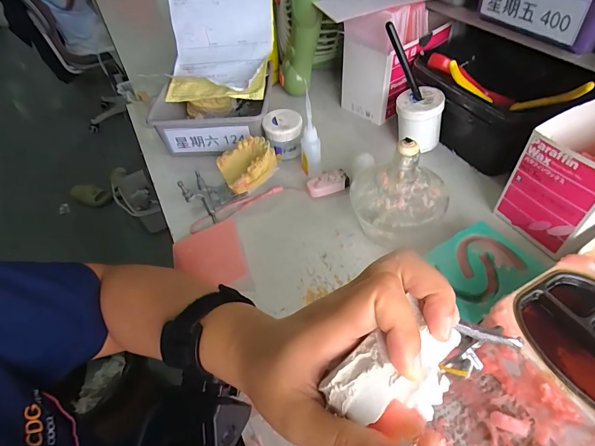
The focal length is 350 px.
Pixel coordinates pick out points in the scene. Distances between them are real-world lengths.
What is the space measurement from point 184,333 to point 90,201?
1.630 metres

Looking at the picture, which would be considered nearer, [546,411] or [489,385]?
[546,411]

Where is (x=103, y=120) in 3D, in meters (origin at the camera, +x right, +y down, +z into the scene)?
(-1.055, -0.559, 1.899)

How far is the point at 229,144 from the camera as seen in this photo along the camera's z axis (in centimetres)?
46.4

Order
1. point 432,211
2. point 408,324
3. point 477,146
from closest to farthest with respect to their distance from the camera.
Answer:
point 408,324 < point 432,211 < point 477,146

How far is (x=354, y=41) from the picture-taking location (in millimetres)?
469

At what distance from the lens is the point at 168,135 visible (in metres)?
0.446

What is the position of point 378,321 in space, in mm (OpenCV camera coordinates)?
(35, 42, 150)

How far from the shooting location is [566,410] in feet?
0.716

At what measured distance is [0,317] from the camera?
0.807 ft

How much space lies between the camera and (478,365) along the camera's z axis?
232 mm

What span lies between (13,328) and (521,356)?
358mm

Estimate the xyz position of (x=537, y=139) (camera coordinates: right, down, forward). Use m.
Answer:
(0.222, -0.077, 0.322)

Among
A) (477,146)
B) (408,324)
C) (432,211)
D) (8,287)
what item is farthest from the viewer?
(477,146)

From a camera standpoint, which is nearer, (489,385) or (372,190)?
(489,385)

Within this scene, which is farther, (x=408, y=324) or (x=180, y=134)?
(x=180, y=134)

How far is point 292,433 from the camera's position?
0.159 meters

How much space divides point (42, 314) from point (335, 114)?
1.487ft

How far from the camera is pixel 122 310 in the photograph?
0.944 ft

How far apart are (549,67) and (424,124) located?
249 mm

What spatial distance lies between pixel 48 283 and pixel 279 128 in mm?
291

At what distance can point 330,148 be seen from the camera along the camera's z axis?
482 mm

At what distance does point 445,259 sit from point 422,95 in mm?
235
